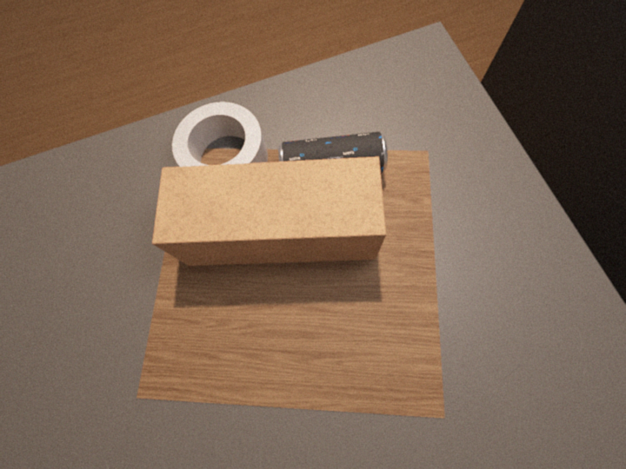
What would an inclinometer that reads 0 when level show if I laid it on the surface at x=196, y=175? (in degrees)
0
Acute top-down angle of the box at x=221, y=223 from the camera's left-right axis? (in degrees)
1
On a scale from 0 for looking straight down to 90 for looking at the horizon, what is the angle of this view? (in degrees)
19
